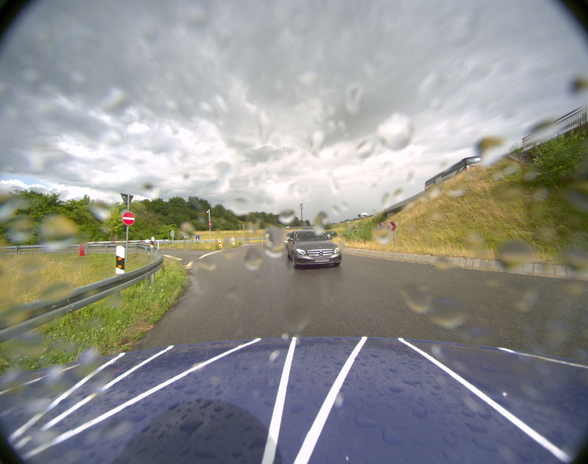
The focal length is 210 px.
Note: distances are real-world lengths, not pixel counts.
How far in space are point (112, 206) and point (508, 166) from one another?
45990 millimetres

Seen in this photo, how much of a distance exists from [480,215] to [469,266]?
6.76m

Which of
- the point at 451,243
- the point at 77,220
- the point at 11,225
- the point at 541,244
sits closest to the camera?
the point at 541,244

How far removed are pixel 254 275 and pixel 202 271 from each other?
2703 mm

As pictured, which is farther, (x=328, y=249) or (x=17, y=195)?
(x=17, y=195)

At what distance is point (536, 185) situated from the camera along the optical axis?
36.1 ft

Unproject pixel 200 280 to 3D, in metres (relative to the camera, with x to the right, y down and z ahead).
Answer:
(-3.32, 1.61, 7.26)

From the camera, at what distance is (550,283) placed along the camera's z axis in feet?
17.3

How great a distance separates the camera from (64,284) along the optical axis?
755 cm

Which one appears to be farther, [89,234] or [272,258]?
[89,234]

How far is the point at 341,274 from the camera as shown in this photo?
730cm

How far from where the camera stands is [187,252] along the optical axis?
694 inches

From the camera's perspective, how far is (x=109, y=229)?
3449 centimetres

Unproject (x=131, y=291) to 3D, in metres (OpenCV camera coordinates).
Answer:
(-3.50, 1.23, 4.41)

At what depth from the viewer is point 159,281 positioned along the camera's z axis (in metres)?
6.65

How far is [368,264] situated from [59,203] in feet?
154

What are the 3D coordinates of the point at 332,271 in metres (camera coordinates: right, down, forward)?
(1.41, 1.40, 7.74)

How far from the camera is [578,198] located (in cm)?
942

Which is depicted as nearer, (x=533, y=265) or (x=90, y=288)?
(x=533, y=265)

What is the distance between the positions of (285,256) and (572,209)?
13452 mm

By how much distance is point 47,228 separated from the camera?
30.5 metres

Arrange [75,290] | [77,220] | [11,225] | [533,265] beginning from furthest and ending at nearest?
1. [77,220]
2. [11,225]
3. [75,290]
4. [533,265]

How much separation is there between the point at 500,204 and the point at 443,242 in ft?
12.9
